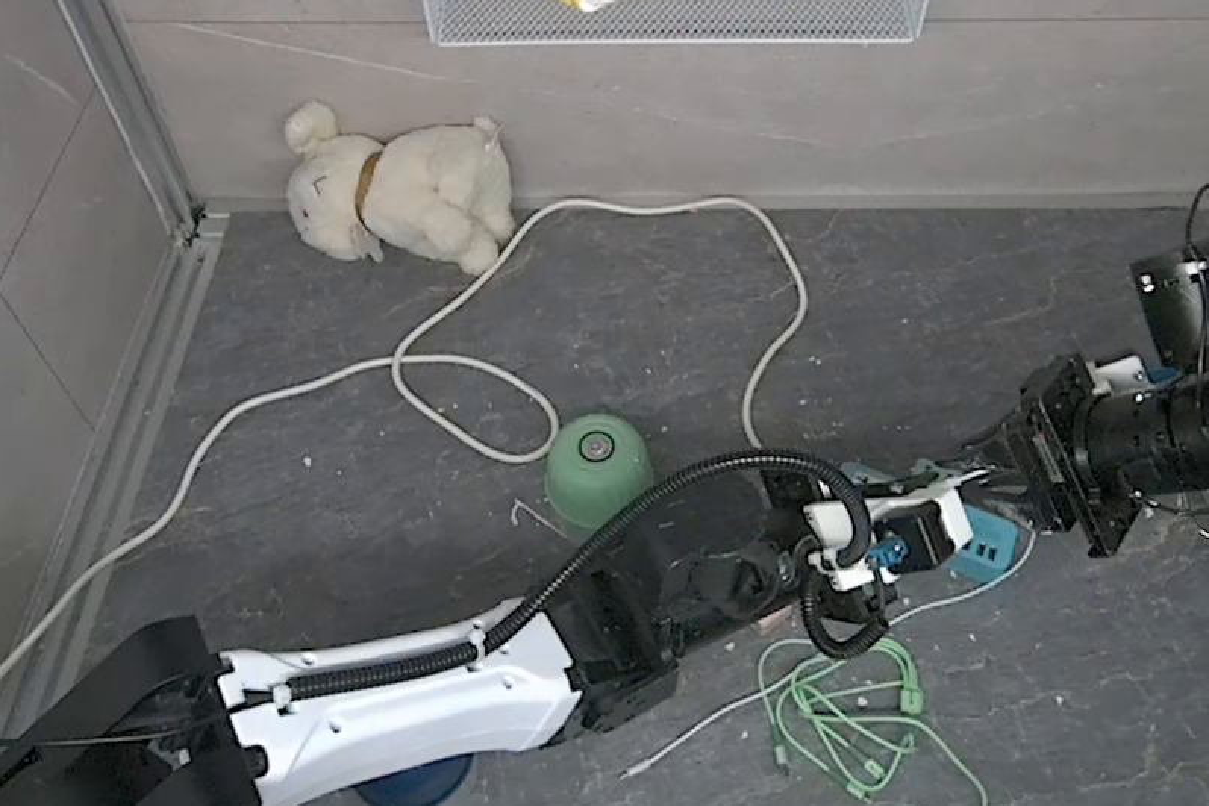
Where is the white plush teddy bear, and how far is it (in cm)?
(438, 190), 111.2 cm
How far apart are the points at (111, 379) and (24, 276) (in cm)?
21.2
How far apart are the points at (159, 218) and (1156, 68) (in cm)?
108.9
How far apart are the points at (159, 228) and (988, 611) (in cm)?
96.4
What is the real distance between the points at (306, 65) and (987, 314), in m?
0.742
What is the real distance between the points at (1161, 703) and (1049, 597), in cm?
11.4
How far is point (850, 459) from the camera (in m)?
1.013
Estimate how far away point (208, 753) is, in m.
0.463
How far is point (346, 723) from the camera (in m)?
0.479
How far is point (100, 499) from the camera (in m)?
1.042
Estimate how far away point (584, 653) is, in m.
0.578
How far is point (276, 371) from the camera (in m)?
1.097
